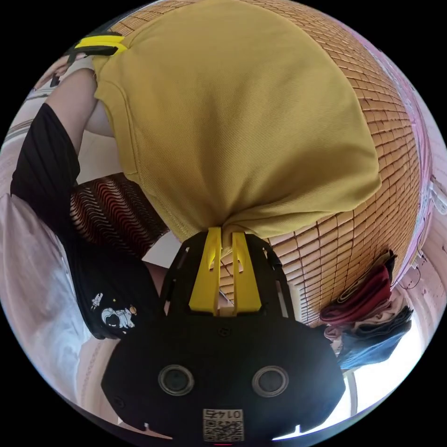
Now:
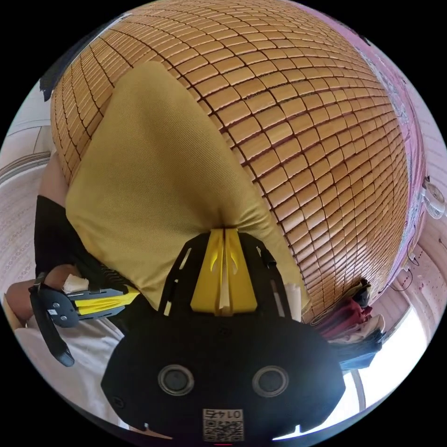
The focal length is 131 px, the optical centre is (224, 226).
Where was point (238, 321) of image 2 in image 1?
on the gripper
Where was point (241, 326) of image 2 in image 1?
on the gripper
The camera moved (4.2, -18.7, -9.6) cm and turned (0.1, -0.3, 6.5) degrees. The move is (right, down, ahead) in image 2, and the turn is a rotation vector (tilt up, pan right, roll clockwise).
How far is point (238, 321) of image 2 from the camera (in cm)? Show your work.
Same point in image 1: it moves with the camera, so can't triangulate
Depth ≈ 4.8 cm
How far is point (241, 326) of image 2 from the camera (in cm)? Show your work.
Same point in image 1: it moves with the camera, so can't triangulate
Depth ≈ 4.6 cm
